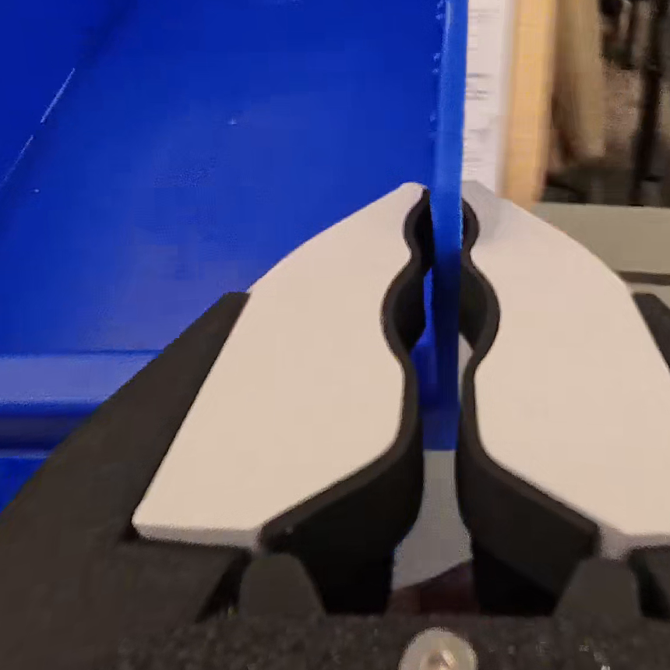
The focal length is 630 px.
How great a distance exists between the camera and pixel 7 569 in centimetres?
7.0

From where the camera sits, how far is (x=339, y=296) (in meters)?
0.095

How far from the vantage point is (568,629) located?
5.4 centimetres

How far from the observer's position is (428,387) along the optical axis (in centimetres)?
13.9

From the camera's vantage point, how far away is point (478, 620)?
0.182 ft

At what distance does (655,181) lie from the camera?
228.2 cm

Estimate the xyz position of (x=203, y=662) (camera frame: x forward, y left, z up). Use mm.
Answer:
(57, 9, -25)

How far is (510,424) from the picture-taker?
0.243ft

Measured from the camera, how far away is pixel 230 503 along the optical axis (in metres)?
0.072

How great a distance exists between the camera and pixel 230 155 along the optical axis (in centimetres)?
25.8
